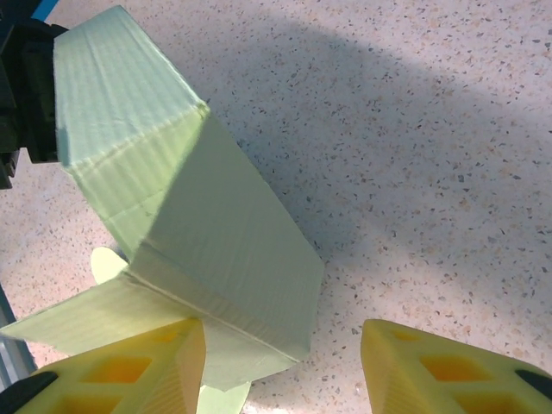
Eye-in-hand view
The depth of the spot at pixel (185,48) minus the depth of the spot at pixel (280,382) comes out to 0.132 m.
The z-distance from the camera to the spot at pixel (478,297) is 0.185 m.
Of the spot at pixel (520,57) and the spot at pixel (55,183), the camera is closer to the spot at pixel (520,57).
The spot at pixel (185,48) and the spot at pixel (36,131) sit about 0.209 m from each other.
The estimated depth of the spot at pixel (315,166) from the camera is 0.249 m.
A straight line from the spot at pixel (520,57) to the spot at pixel (478,297) would be 0.151 m long.
The distance between the lens and the spot at pixel (36,131) is 0.184 m.
Between the spot at pixel (280,382) and the spot at pixel (55,183), the distance is 0.334 m.
